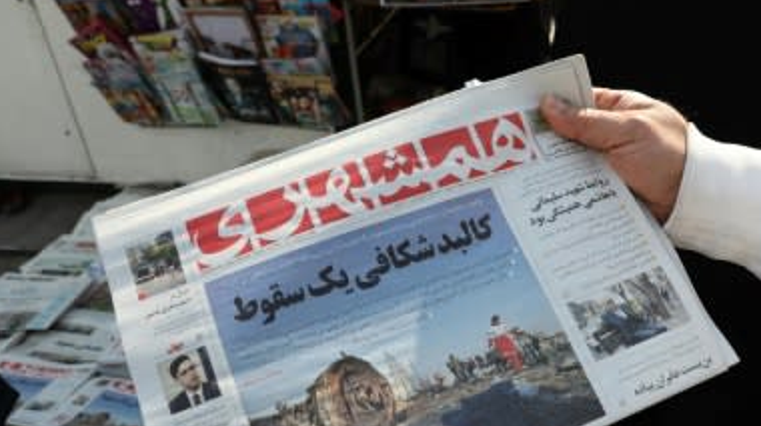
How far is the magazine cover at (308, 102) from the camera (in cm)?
191.3
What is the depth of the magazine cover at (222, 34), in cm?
182.1
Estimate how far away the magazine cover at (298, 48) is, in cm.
173.6
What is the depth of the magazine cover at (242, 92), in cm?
197.2
